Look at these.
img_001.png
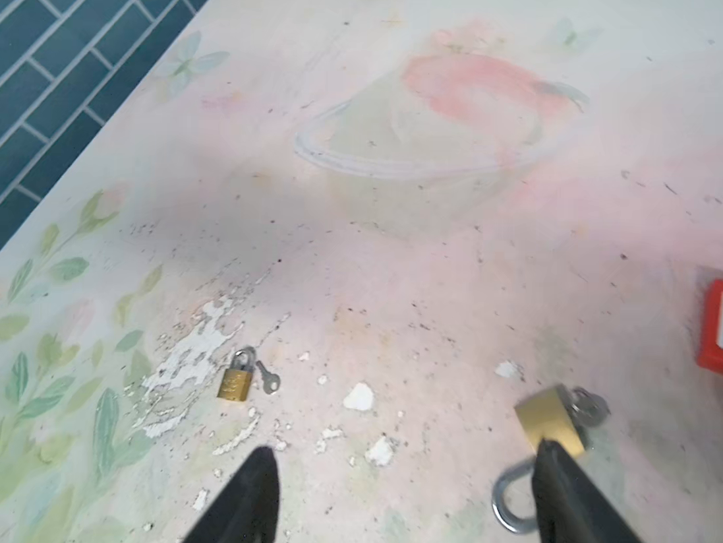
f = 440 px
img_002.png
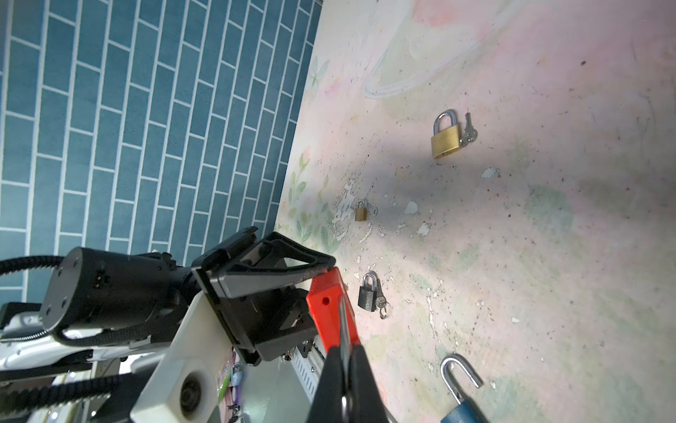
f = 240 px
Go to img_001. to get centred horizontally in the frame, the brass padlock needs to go right.
